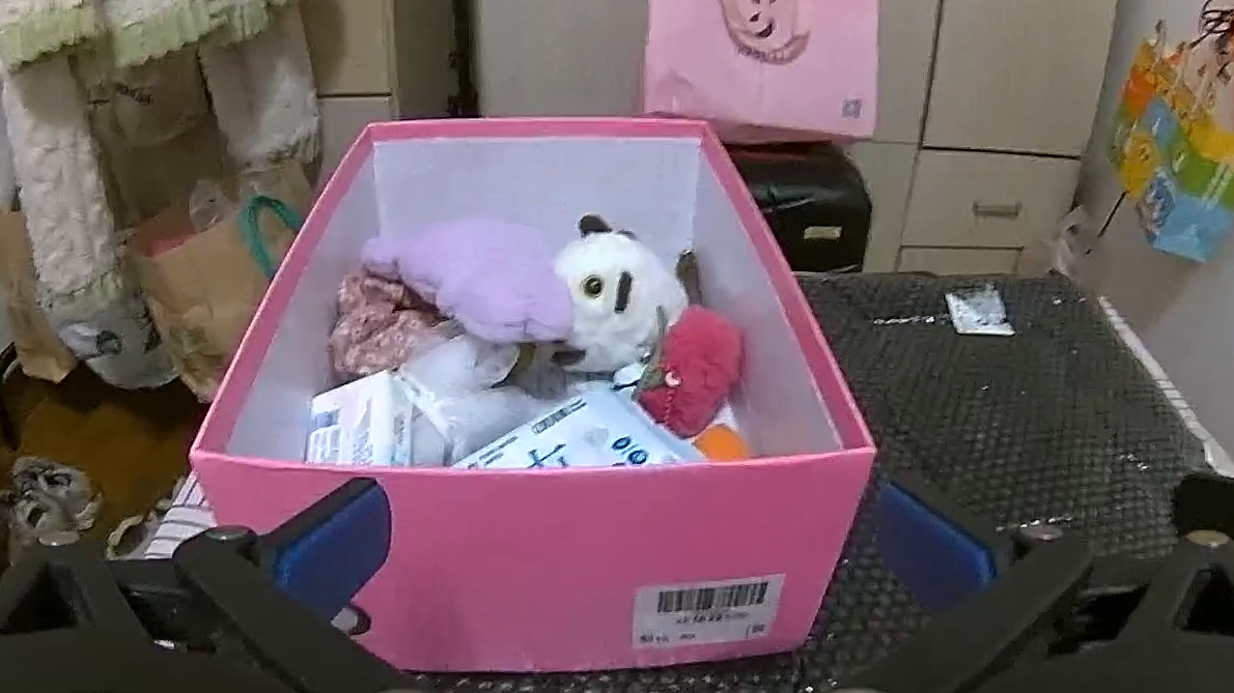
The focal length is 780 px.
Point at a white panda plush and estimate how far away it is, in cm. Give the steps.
Pixel: (624, 294)
Edge pixels: (560, 365), (645, 246)
Span in the image = √((645 - 560)² + (365 - 246)²) = 146 px
True span ≈ 7.4 cm
Depth = focal length · true span / span in the image = 780 · 7.4 / 146 = 39.5 cm
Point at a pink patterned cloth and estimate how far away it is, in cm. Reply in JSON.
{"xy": [383, 322], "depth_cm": 36.9}
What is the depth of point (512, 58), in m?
1.104
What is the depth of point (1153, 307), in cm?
101.5
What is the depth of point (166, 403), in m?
1.320
